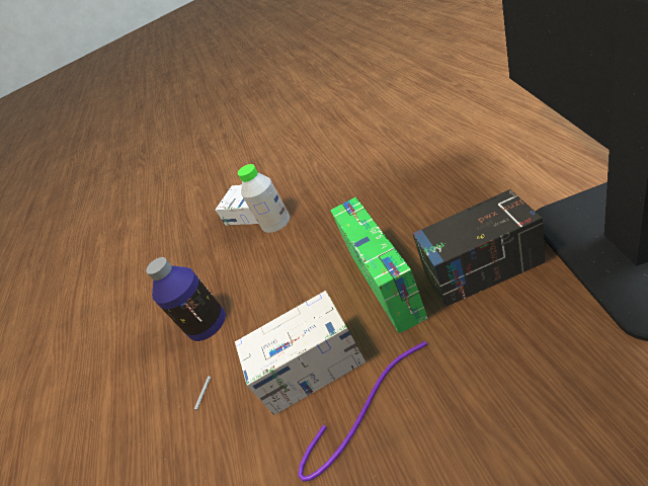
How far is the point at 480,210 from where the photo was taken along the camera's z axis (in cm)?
53.8

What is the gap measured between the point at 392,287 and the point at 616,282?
23.7 cm

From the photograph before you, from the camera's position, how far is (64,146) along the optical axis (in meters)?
1.606

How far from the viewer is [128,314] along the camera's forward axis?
2.515ft

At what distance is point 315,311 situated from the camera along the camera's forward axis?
1.712 ft

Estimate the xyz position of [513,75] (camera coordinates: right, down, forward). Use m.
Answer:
(0.279, -0.246, 0.665)

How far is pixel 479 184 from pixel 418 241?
21.0 cm

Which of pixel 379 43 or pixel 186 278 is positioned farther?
pixel 379 43

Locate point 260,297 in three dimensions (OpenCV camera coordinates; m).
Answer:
(-0.095, 0.081, 0.679)

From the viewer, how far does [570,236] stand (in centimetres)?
54.6

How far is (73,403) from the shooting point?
2.165 ft

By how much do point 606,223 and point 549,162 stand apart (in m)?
0.180

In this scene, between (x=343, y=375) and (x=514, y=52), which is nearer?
(x=343, y=375)

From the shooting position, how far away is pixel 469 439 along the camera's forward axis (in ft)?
1.418

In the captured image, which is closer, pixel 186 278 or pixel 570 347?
pixel 570 347

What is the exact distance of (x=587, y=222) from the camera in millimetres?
552

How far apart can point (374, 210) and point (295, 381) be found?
0.326 m
